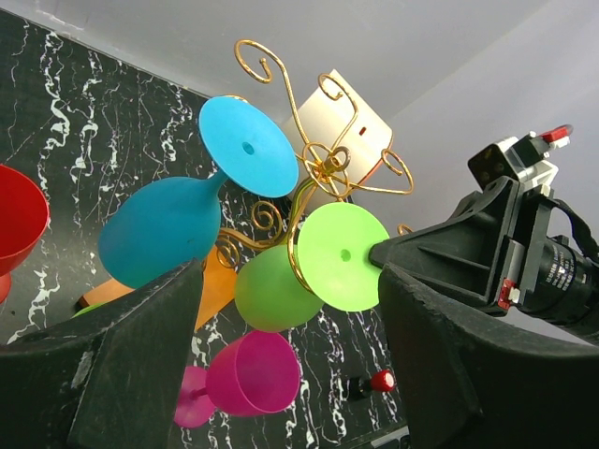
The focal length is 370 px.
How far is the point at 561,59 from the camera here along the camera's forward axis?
2.383ft

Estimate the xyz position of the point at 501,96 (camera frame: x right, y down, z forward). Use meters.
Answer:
(0.462, -0.289, 0.804)

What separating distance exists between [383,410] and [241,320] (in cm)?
35.0

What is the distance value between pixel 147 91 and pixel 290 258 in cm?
57.9

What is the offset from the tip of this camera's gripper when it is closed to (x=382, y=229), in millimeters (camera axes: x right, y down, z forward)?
(65, -17, 112)

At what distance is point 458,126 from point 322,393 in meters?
0.673

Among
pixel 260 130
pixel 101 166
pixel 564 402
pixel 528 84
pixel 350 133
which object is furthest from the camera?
pixel 528 84

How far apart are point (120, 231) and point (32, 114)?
357mm

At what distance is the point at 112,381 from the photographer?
78mm

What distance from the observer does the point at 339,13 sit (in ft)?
2.376

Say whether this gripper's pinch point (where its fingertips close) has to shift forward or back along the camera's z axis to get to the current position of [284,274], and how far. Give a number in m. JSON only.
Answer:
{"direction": "forward", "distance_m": 0.136}

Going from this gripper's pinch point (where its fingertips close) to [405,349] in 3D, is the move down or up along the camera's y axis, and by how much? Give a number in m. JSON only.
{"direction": "down", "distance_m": 0.019}

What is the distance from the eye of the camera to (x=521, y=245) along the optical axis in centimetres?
24.3

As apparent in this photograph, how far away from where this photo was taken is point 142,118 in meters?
0.635

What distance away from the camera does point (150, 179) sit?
586mm

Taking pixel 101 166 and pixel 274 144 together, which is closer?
pixel 274 144

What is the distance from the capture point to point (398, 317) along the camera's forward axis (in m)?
0.120

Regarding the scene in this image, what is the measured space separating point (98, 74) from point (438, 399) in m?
0.707

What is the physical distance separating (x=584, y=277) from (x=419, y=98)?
2.688ft

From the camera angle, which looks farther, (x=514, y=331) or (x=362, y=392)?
(x=362, y=392)

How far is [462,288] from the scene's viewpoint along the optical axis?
24.8 centimetres

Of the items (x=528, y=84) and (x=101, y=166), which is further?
(x=528, y=84)

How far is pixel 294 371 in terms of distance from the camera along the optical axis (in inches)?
15.51

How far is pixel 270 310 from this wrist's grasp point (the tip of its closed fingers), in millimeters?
154

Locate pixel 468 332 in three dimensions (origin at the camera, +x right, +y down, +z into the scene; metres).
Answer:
(0.039, 0.023, 0.080)

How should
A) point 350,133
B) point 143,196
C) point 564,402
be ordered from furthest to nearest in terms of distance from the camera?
point 350,133 → point 143,196 → point 564,402

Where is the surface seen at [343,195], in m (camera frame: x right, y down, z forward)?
(0.045, -0.027, 0.323)
